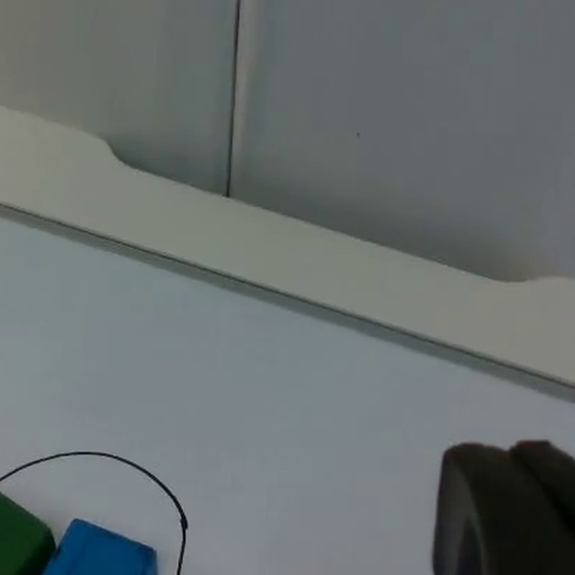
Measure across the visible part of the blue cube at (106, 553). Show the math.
Actual size ≈ 5.1 cm
Endpoints: (55, 553), (155, 553)
Size in the image = 155 − 55 = 100 px
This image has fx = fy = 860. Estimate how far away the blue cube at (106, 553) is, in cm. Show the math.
Depth = focal length × actual size ÷ size in the image = 860 × 5.1 ÷ 100 = 43.9 cm
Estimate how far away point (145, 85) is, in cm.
74.9
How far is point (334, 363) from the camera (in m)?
0.61
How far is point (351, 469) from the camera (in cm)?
54.8
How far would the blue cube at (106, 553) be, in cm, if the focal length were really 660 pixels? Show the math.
Depth = focal length × actual size ÷ size in the image = 660 × 5.1 ÷ 100 = 33.7 cm
